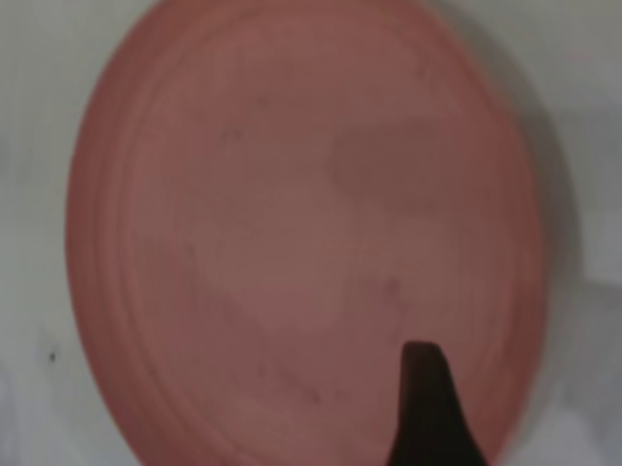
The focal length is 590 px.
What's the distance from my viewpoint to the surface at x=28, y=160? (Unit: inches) 12.6 inches
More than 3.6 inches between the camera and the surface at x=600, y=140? yes
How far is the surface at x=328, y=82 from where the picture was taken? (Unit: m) 0.204 meters
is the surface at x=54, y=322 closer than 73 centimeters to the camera yes
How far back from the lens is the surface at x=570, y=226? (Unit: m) 0.164 meters
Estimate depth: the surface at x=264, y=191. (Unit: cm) 22.3 centimeters
